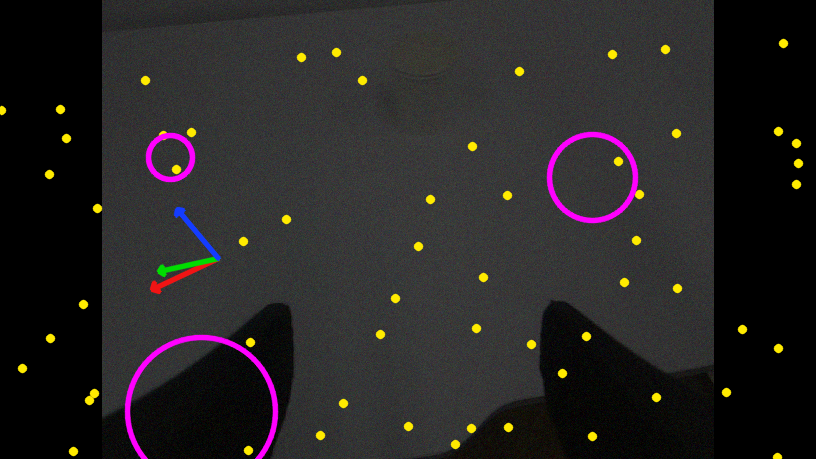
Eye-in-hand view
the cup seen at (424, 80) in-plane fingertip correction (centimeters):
right 1, then up 3
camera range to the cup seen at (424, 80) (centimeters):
45
